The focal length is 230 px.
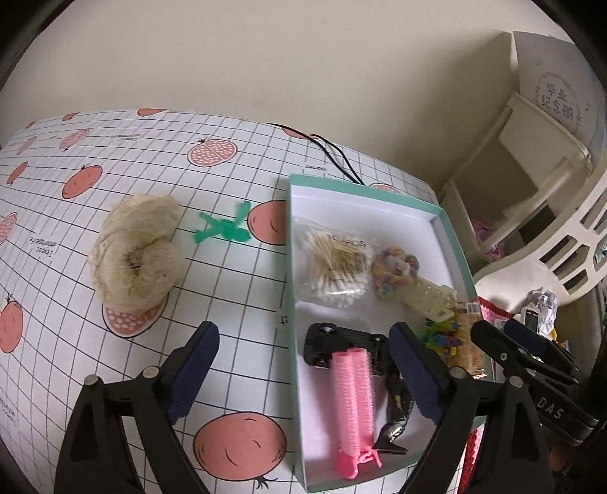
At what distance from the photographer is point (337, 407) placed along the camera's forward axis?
0.137m

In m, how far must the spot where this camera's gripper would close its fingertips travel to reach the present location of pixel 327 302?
0.058

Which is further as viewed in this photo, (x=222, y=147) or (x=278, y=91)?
(x=278, y=91)

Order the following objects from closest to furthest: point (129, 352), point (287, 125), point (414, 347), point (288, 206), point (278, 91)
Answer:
point (414, 347) → point (129, 352) → point (288, 206) → point (278, 91) → point (287, 125)

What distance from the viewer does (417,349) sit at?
8.1 centimetres

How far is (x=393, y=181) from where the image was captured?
13.64 inches

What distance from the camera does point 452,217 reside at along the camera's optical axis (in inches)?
16.05

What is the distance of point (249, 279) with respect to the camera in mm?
200

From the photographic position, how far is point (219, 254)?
204 millimetres

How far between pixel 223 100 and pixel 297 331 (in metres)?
0.440

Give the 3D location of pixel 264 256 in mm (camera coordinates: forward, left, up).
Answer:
(216, 35, 4)

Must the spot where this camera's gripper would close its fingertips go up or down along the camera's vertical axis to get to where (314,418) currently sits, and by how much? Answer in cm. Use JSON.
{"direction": "down", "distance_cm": 8.8}

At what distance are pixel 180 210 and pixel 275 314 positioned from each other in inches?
5.72

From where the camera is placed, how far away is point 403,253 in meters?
0.217

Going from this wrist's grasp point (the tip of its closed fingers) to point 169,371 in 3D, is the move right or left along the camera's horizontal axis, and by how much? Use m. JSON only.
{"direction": "left", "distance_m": 0.047}

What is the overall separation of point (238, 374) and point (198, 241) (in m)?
0.124

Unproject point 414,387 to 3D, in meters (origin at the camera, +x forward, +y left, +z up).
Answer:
(0.075, -0.045, -0.050)

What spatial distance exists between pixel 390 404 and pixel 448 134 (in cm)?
47.8

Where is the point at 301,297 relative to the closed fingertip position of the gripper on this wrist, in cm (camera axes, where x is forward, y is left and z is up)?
(5.2, 0.1, 0.6)

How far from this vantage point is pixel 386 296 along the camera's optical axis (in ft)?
0.711

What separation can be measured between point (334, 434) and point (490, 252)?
1.278 feet

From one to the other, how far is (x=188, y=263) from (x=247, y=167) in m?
0.148

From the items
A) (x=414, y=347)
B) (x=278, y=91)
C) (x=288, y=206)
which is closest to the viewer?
(x=414, y=347)

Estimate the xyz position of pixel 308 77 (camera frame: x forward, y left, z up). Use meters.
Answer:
(0.318, -0.010, 0.322)

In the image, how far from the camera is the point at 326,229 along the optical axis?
21.7 centimetres

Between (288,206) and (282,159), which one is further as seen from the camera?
(282,159)

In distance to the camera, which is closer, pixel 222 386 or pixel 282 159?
pixel 222 386
